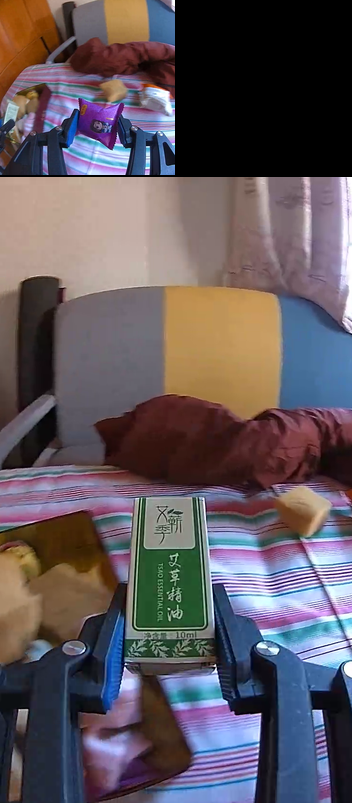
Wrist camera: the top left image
<question>Width across the yellow sponge @ (114, 92), please.</question>
<answer>Somewhere near 0.070 meters.</answer>
<question>I want to know how far the yellow sponge @ (114, 92) is from the camera.</question>
<answer>Roughly 0.256 meters.</answer>
<question>At what distance from the camera does the dark red jacket @ (147, 57) appear?</question>
<answer>I'd say 0.271 meters.</answer>
<question>Looking at this photo, what's the depth of the purple snack packet @ (98, 122)?</question>
<answer>Roughly 0.094 meters from the viewpoint.</answer>
